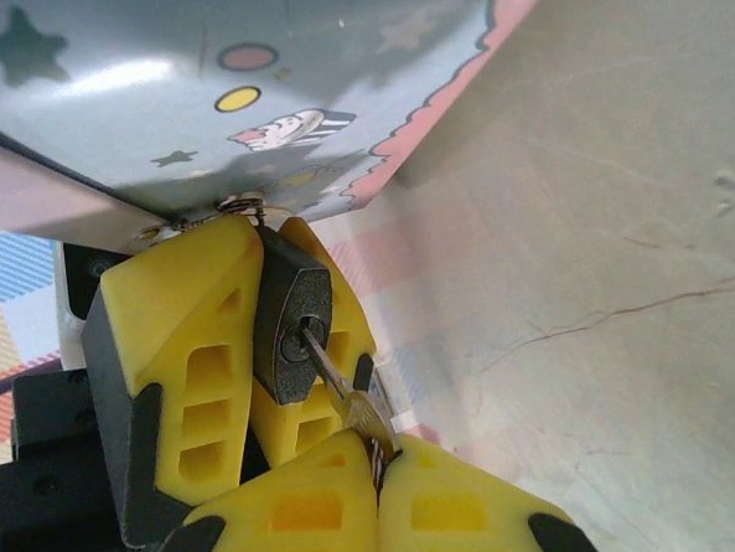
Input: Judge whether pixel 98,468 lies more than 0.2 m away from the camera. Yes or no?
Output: No
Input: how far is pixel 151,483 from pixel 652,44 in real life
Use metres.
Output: 0.115
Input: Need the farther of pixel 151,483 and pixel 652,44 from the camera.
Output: pixel 151,483
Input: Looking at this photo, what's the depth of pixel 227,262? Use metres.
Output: 0.099
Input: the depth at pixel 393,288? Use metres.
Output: 0.260
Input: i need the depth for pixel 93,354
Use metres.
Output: 0.112
